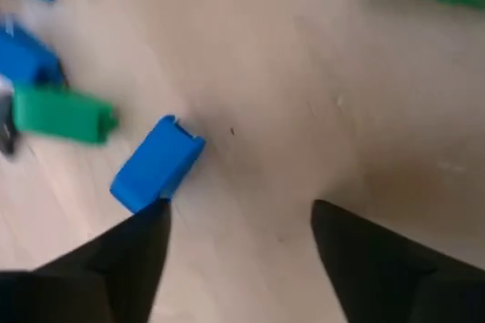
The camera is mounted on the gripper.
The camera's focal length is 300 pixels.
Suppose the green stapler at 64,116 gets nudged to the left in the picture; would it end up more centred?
no
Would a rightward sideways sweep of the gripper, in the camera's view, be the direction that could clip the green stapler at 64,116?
no
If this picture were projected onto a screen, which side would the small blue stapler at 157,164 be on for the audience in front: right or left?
left
